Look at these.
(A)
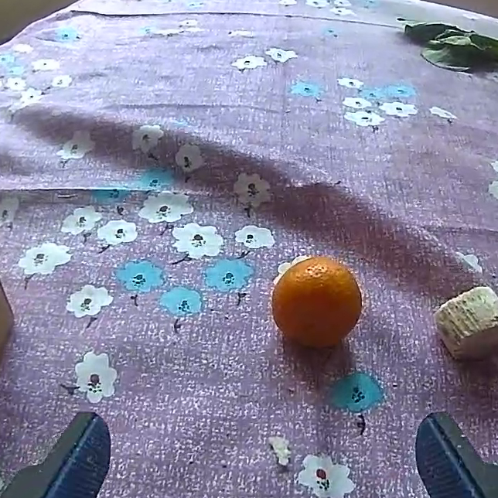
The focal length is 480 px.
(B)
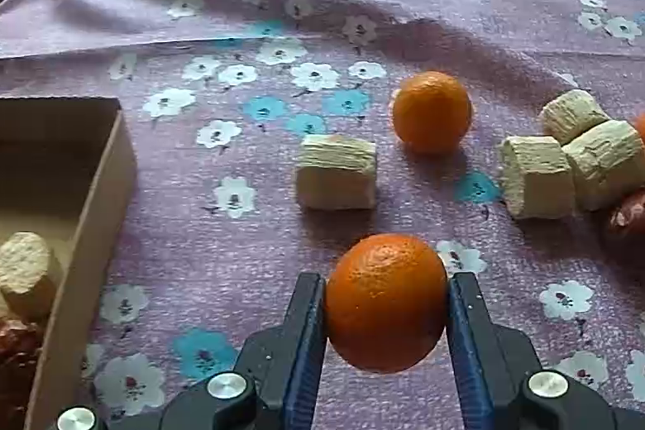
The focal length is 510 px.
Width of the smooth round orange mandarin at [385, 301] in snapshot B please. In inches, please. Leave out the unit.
1.1

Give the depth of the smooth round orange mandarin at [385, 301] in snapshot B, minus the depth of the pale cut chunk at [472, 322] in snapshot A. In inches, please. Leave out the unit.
-2.7

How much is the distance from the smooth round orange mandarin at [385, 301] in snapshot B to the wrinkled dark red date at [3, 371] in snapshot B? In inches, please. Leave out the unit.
5.2

